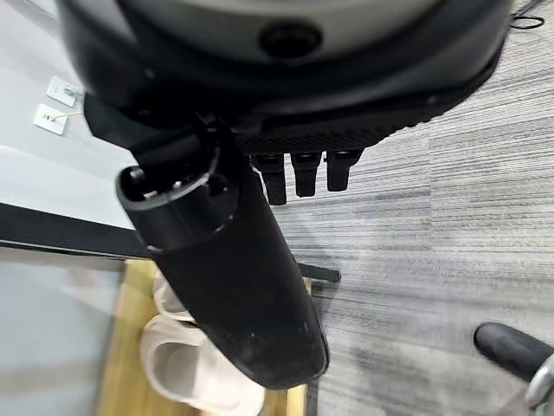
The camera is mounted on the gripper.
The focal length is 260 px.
The point at (64, 243) has a depth from the camera of one hundred ninety-eight millimetres.
Of the point at (65, 108) and the point at (183, 335), the camera is closer to the point at (183, 335).
The point at (241, 332) and the point at (279, 113) are fifty-seven millimetres apart.
The camera sees the point at (279, 113) at a depth of fifty-three millimetres.
Of the point at (480, 308) and the point at (323, 149), the one nearer the lens is the point at (323, 149).
The depth at the point at (241, 332) is seventy-three millimetres.
The point at (64, 243) lies at a distance from the point at (323, 149) of about two hundred eighteen millimetres.
